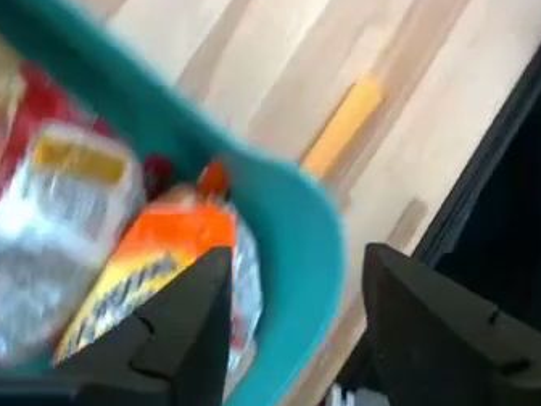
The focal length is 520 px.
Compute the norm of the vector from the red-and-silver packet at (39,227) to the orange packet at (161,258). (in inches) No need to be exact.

2 inches.

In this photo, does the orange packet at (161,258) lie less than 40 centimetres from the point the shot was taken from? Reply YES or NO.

YES.

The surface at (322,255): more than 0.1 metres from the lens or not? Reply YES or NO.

YES.

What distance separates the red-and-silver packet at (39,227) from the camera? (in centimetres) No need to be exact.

18 centimetres.

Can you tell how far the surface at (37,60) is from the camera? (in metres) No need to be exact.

0.24 metres.

